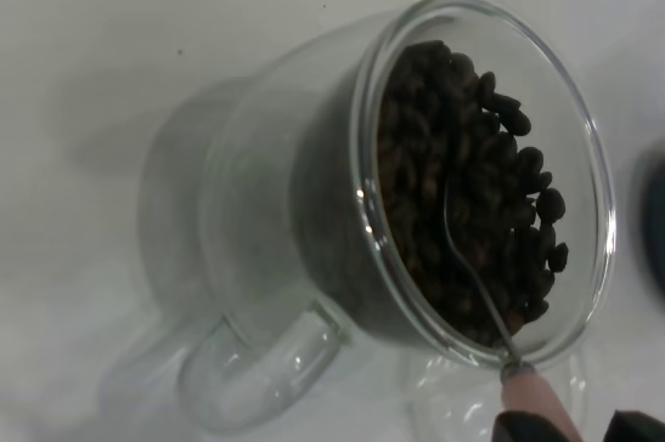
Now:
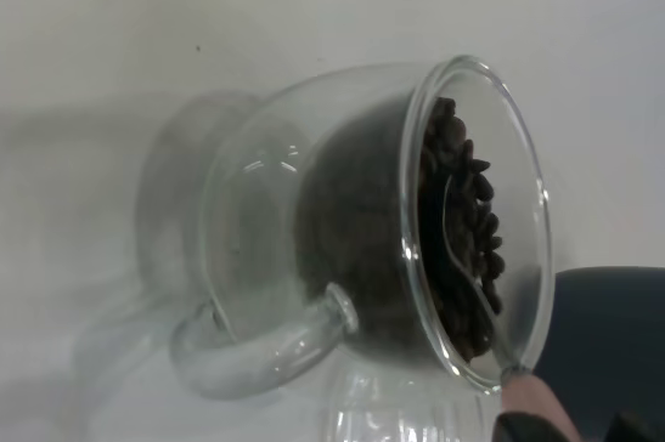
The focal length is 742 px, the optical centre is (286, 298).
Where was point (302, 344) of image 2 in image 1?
[298, 359]
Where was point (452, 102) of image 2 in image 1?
[439, 44]
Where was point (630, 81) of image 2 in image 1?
out of view
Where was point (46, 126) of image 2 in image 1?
[28, 186]
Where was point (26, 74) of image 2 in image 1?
out of view
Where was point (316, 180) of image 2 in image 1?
[298, 172]
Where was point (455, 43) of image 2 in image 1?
out of view
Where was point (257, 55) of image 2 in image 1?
[245, 24]
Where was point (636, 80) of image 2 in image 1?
out of view
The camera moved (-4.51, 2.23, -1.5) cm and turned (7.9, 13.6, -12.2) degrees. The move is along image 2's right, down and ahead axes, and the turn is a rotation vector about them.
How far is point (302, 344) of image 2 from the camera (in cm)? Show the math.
In image 1: (298, 359)
Lens distortion: small
With the camera's turn undone = (298, 359) rotated by (-7.9, -13.6, 12.2) degrees = (93, 449)
Shift in x = 93 - 302 = -209 px
Pixels from centre = 93 - 286 = -193 px
Depth = (focal length * move right - pixels from centre * move ahead) / shift = (742 * (-4.51) - (-193) * (-1.5)) / (-209) = (-3346.42 - 289.5) / (-209) = -3635.92 / (-209) = 17.4 cm
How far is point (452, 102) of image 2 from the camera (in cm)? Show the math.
In image 1: (439, 44)
Lens distortion: small
With the camera's turn undone = (439, 44) rotated by (-7.9, -13.6, 12.2) degrees = (296, 176)
Shift in x = 296 - 452 = -156 px
Pixels from centre = 296 - 286 = 10 px
Depth = (focal length * move right - pixels from centre * move ahead) / shift = (742 * (-4.51) - 10 * (-1.5)) / (-156) = (-3346.42 - (-15)) / (-156) = -3331.42 / (-156) = 21.4 cm
